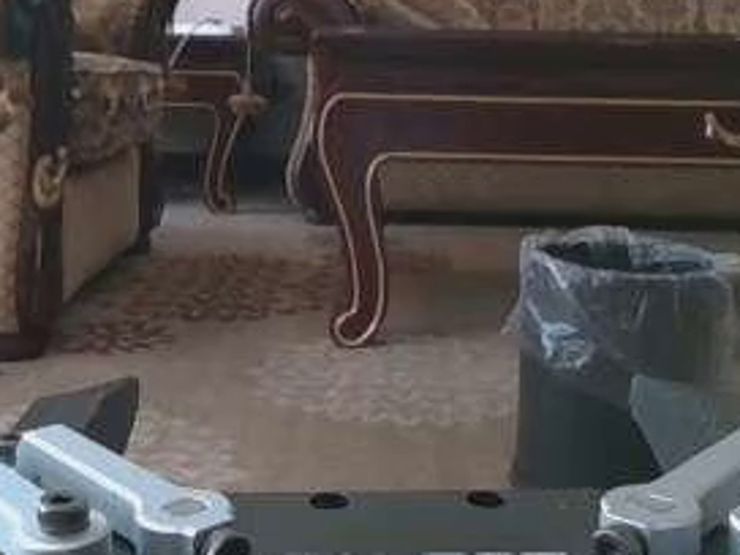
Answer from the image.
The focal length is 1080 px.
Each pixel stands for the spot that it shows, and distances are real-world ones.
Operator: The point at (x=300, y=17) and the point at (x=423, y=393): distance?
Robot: 59.9 inches.
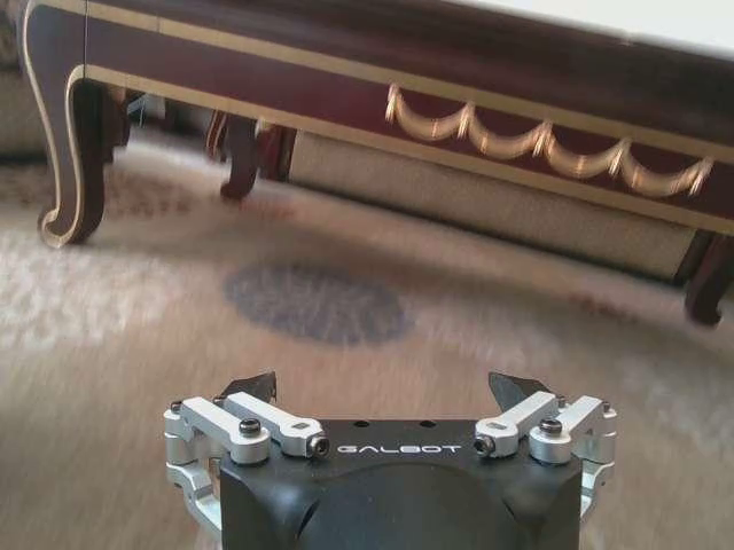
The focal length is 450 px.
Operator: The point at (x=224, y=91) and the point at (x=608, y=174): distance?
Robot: 22.8 inches.
